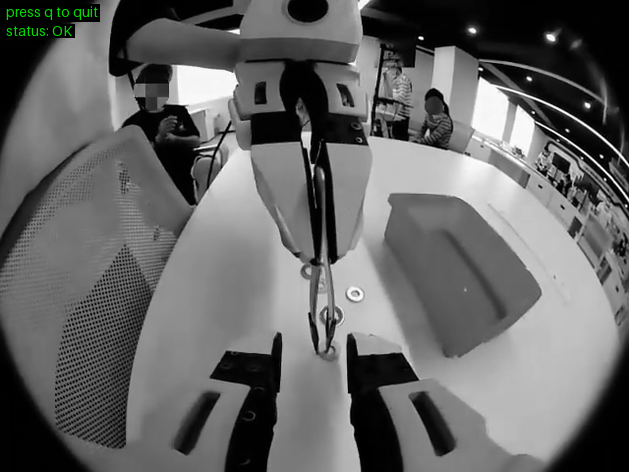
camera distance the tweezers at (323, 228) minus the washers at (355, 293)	-95 mm
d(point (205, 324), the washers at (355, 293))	127 mm
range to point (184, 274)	172 mm
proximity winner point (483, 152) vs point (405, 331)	Point (405, 331)
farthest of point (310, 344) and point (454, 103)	Point (454, 103)
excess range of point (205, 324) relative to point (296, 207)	67 mm
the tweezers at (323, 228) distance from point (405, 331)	123 mm
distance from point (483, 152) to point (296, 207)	3346 mm
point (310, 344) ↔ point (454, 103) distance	4561 mm
